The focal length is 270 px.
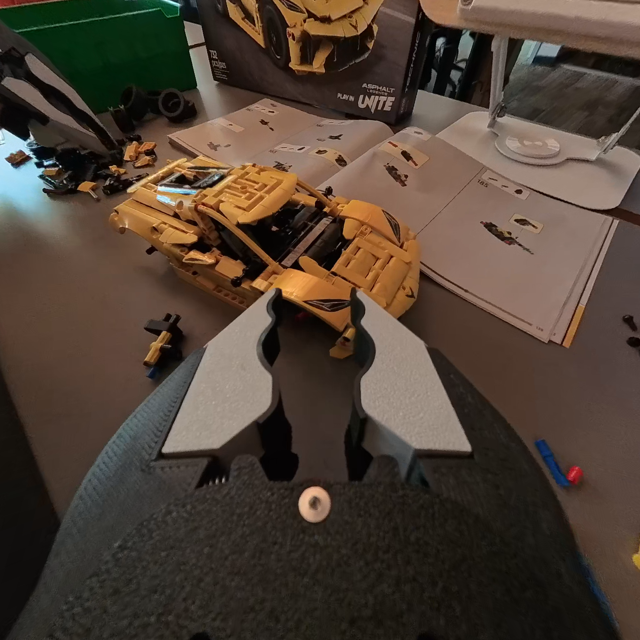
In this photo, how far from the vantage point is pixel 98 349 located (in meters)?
0.205

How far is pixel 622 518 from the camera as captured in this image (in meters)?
0.143

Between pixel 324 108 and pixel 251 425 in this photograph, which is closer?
pixel 251 425

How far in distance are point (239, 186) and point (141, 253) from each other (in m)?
0.134

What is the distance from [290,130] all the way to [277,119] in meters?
0.044

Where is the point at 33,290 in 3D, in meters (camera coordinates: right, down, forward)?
(-0.255, -0.026, 0.239)

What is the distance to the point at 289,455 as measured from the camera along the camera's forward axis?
0.533 ft

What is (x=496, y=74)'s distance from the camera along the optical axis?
1.038ft

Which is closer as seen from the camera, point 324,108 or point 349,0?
point 349,0

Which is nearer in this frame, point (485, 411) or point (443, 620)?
point (443, 620)

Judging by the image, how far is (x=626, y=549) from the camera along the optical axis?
5.35 inches

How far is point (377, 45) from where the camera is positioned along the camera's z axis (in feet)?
1.144

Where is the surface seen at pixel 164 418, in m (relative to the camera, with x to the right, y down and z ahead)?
(-0.040, 0.025, 0.069)

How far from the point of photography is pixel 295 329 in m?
0.212

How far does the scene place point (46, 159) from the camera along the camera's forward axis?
14.65 inches

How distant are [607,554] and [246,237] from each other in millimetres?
265

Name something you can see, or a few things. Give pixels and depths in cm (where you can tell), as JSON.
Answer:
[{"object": "part-built yellow car", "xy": [263, 221]}, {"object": "white stand", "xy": [536, 156], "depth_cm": 33.0}, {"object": "green bin", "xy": [104, 52], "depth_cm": 40.5}, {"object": "open instruction booklet", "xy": [485, 214], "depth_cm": 28.1}, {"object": "small black-yellow sub-assembly", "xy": [162, 339], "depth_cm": 19.2}]

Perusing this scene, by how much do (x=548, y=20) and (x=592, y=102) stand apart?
301.3cm
